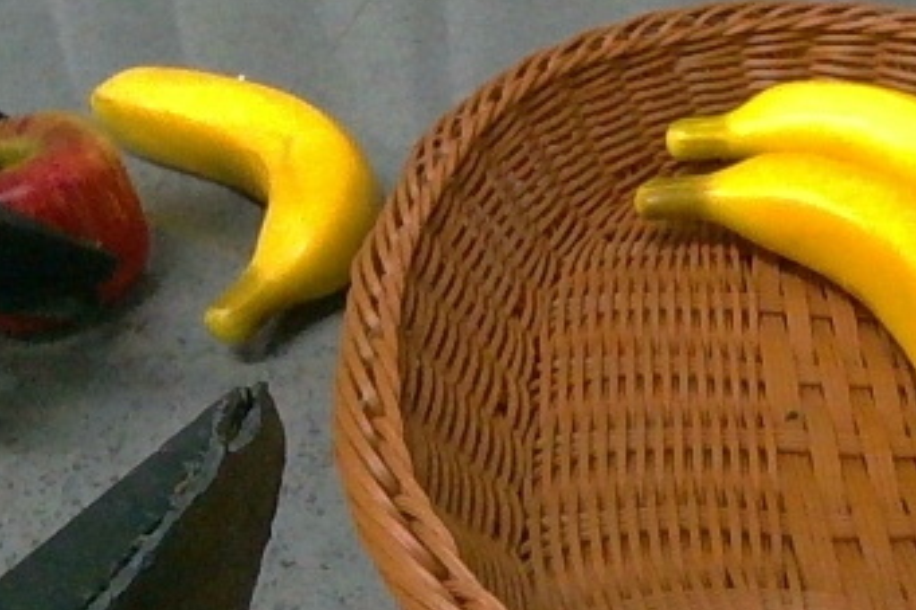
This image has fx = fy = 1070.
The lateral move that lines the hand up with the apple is 7.1 in left.
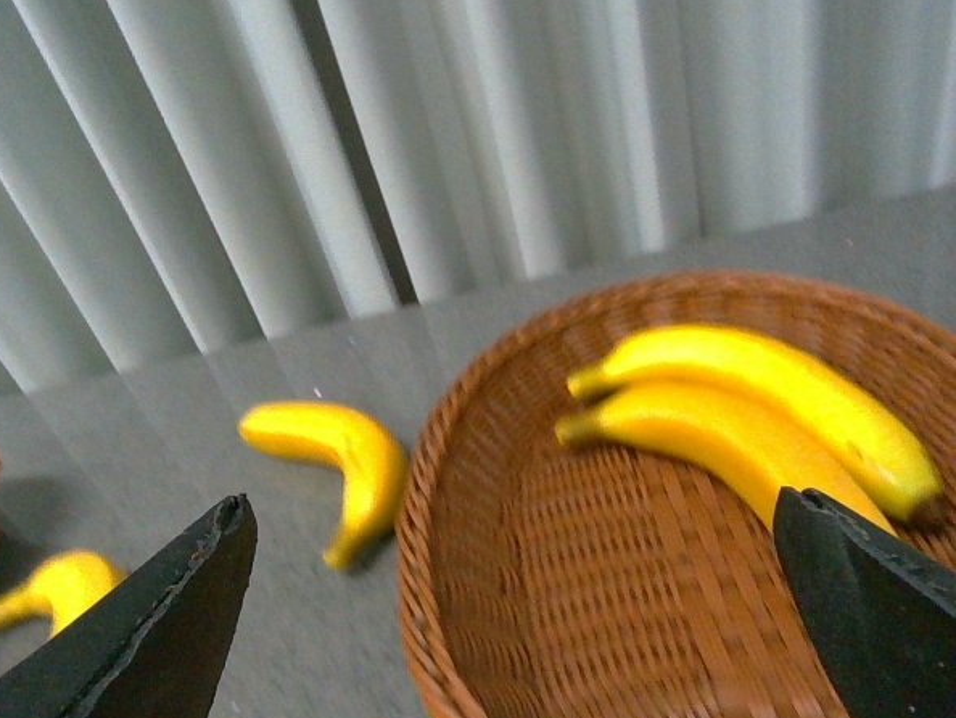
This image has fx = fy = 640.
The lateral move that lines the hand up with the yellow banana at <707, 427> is 4.6 in right.
